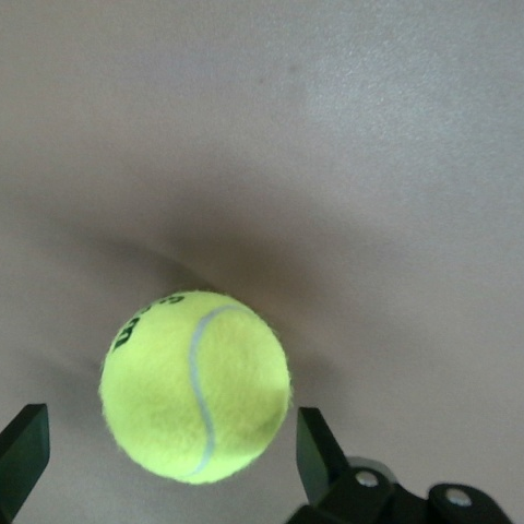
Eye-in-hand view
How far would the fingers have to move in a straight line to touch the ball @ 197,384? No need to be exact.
about 43 mm
